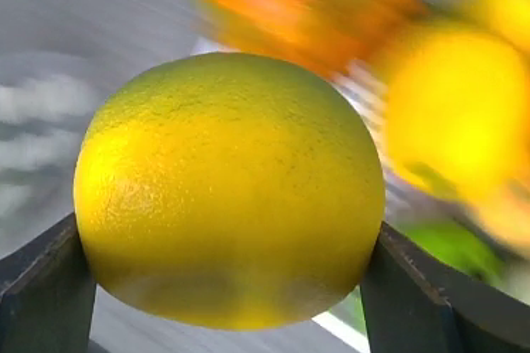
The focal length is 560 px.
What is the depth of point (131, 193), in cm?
10.8
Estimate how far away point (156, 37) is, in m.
0.445
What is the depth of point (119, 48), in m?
0.454
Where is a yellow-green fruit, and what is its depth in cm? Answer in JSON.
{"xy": [230, 189], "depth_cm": 10.6}
